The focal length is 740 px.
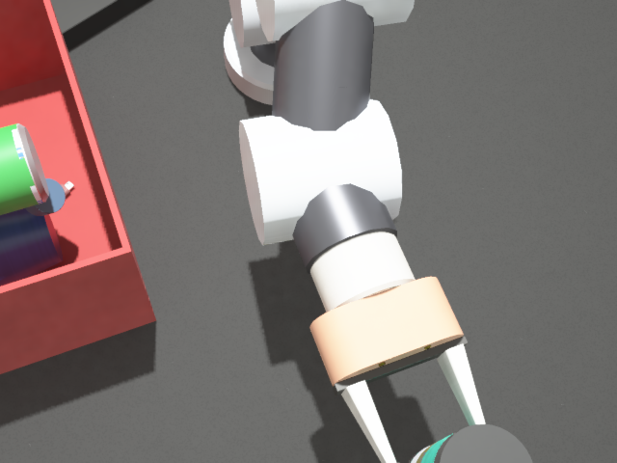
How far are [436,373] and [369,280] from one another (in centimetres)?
22.8

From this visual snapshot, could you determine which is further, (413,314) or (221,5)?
(221,5)

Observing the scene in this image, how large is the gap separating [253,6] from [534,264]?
0.372 m

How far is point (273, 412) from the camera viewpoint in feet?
2.177

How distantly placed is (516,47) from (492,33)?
32mm

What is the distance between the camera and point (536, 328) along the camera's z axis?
716 millimetres

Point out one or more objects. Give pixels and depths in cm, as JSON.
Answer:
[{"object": "cup", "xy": [0, 251], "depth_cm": 62.9}]

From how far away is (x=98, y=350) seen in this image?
0.673 meters

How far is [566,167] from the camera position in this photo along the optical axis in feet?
2.602

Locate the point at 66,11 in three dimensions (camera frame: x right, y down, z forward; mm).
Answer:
(-259, -236, 787)

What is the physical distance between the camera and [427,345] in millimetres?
498

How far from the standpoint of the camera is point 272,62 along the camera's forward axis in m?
0.767

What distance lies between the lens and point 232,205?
0.743 metres

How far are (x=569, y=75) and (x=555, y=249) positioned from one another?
8.64 inches

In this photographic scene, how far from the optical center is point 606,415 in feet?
2.254

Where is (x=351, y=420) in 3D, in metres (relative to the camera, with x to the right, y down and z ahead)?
(0.039, 0.170, 0.666)
